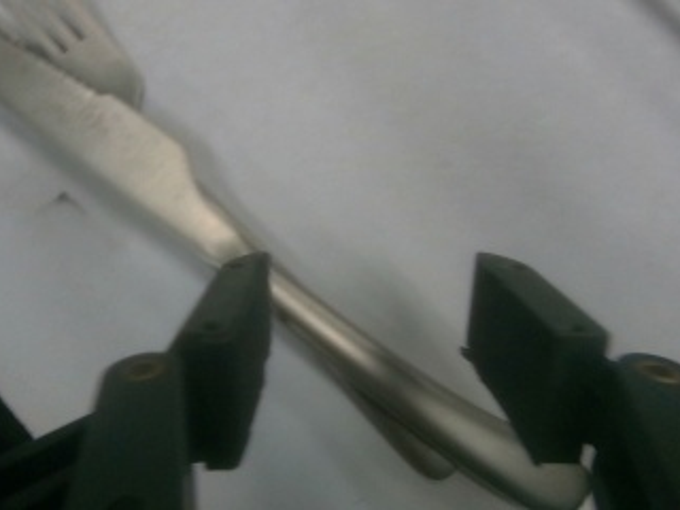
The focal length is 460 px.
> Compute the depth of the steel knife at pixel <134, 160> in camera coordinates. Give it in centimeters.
About 12.9 centimeters.
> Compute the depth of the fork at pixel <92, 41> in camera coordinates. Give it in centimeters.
About 13.4 centimeters.
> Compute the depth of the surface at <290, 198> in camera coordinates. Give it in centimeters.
About 13.3 centimeters.
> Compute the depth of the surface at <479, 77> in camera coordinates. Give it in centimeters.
About 14.2 centimeters.
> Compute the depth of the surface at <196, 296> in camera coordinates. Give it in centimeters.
About 12.8 centimeters.
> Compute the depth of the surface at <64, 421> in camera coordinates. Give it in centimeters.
About 12.2 centimeters.
